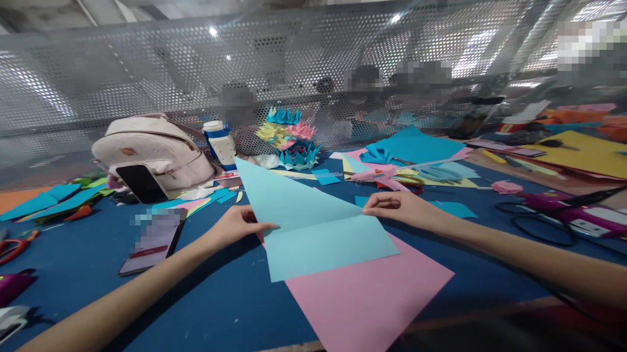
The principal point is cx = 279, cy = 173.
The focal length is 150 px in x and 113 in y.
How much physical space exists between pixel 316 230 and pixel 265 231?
9.2 cm

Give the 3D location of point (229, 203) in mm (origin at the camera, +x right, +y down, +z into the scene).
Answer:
(-135, 108, 409)

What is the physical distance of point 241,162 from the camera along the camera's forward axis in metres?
0.289

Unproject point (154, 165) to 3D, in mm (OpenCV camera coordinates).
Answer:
(-328, -27, 398)

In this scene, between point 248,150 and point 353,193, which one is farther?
point 248,150

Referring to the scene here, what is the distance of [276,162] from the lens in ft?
1.797

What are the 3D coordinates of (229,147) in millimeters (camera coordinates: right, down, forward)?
(-162, -110, 494)

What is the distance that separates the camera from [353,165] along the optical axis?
50.9 centimetres

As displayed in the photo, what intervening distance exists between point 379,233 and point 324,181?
0.709ft

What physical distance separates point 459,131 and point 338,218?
2.632 feet

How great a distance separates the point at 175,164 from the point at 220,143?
149mm

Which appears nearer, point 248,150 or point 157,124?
point 157,124

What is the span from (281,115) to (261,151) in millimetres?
221

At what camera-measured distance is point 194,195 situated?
43.3 centimetres

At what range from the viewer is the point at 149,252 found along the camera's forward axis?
28.3 cm

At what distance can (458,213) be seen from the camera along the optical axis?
0.311 meters

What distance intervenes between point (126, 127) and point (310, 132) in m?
0.492

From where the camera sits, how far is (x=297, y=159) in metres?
0.485

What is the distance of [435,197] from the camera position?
352 mm

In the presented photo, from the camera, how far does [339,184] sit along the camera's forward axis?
42.9 cm
